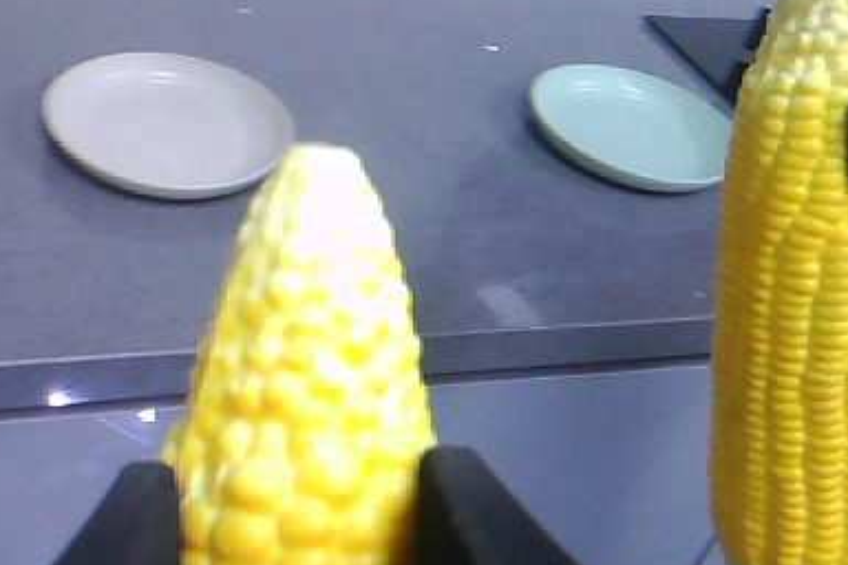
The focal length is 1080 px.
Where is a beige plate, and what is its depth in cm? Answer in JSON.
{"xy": [164, 122], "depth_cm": 85.9}
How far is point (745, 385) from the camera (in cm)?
28.6
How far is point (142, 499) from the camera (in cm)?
10.4
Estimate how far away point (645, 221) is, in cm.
95.8
